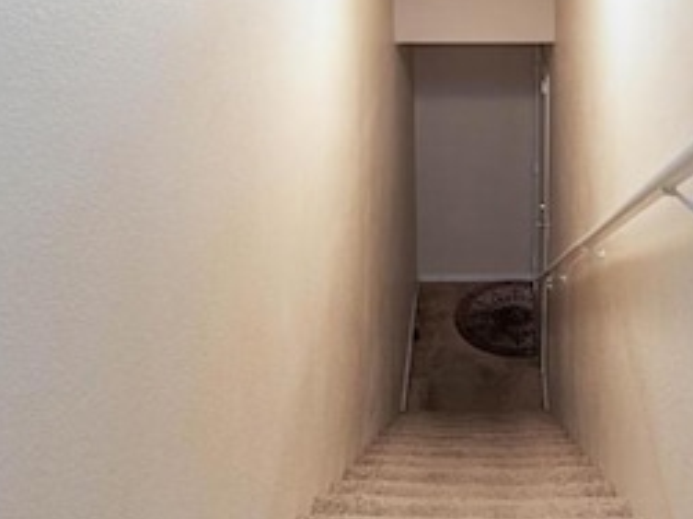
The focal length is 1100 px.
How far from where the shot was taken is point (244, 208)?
6.97 feet

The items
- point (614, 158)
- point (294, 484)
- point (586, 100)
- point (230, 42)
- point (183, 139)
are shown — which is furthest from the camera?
point (586, 100)

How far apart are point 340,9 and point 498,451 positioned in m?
2.07

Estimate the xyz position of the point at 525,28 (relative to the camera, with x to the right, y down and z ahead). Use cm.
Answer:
(91, -117, 546)

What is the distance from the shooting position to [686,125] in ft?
6.97

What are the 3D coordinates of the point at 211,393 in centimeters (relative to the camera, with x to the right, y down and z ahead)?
(-22, 22, 186)

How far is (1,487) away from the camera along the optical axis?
1.10 meters

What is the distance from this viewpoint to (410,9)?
5538 millimetres

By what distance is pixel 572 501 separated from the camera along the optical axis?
3.08 metres

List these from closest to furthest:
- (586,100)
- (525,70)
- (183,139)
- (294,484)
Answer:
(183,139)
(294,484)
(586,100)
(525,70)

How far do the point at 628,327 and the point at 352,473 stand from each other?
1299 millimetres

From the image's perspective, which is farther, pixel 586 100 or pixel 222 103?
pixel 586 100

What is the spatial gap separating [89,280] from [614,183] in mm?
2328

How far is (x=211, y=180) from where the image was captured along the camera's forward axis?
6.08ft

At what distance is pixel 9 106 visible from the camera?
1.09 metres

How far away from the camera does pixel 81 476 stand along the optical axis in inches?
51.4

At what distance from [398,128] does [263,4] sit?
11.9ft

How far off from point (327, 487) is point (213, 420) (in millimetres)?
1503

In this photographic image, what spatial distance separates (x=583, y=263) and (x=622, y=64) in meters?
1.22

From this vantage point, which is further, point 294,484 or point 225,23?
point 294,484

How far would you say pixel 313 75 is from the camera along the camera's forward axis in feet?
9.91

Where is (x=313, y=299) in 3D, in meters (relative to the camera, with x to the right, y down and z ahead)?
(-0.09, 0.11, 3.05)

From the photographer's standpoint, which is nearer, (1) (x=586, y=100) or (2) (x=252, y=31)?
(2) (x=252, y=31)
